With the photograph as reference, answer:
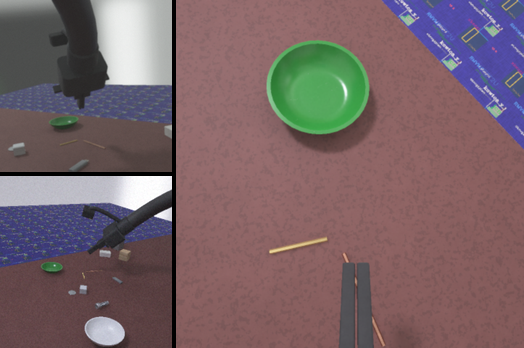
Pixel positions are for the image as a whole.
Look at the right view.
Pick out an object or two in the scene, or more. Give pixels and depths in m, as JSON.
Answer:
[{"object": "bowl", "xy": [317, 87], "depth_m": 0.237}]

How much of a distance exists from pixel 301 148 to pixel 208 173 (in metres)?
0.07

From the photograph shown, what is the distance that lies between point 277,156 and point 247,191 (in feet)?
0.12

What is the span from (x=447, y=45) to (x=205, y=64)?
44.52 inches

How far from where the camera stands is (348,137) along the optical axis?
0.23 metres

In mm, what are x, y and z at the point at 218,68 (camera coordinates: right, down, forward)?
(-111, -90, 238)

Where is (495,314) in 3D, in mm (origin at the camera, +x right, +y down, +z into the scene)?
(113, 109, 217)

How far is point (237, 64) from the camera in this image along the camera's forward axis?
0.24m

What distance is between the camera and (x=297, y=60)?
23.3 cm

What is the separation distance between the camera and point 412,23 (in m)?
1.15

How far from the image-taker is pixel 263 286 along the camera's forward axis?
0.21m

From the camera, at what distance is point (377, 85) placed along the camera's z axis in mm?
247

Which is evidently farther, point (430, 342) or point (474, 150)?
point (474, 150)

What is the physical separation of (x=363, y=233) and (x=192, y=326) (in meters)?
0.14

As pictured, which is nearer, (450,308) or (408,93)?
(450,308)

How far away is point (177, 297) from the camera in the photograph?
20.0 cm

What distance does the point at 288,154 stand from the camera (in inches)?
8.98
